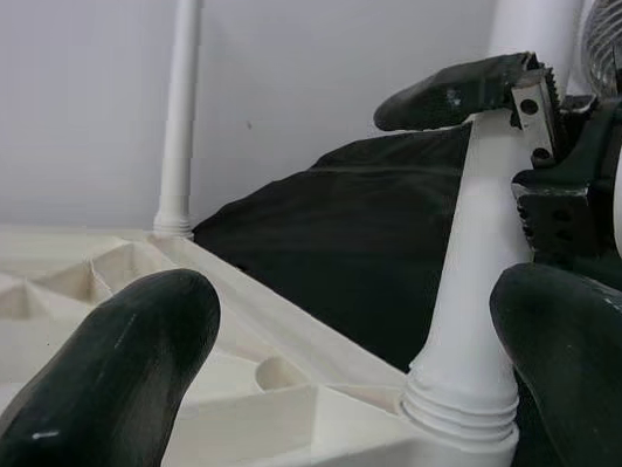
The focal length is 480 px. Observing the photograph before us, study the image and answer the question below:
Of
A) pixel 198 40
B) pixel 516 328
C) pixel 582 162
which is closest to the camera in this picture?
pixel 516 328

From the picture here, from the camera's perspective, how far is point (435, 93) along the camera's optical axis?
0.22 m

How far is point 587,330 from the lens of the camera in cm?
7.4

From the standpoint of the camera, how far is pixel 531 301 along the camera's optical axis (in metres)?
0.09

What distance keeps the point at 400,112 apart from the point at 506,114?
0.185 feet

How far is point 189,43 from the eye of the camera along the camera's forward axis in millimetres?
645

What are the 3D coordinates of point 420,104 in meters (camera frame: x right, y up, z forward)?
(0.054, 0.063, 0.236)

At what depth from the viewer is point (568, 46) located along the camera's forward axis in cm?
22.1

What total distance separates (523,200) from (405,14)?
73.7 cm

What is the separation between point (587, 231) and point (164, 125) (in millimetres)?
575

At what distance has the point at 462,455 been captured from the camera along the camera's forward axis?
0.23m

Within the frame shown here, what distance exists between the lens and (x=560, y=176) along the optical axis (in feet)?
0.63

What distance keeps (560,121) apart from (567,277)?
13.5cm

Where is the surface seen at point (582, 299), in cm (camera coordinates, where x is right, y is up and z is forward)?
(4.4, -1.1, 7.6)

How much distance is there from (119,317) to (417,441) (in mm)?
206

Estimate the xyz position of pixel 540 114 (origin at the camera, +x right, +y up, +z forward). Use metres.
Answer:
(0.092, 0.048, 0.191)

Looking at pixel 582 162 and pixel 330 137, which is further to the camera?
pixel 330 137

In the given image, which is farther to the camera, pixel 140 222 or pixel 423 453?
pixel 140 222

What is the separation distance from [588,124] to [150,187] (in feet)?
1.86

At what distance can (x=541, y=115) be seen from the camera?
191mm

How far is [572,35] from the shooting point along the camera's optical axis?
0.22 metres

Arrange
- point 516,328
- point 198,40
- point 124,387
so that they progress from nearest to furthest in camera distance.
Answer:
point 124,387 < point 516,328 < point 198,40

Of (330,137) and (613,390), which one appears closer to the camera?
(613,390)
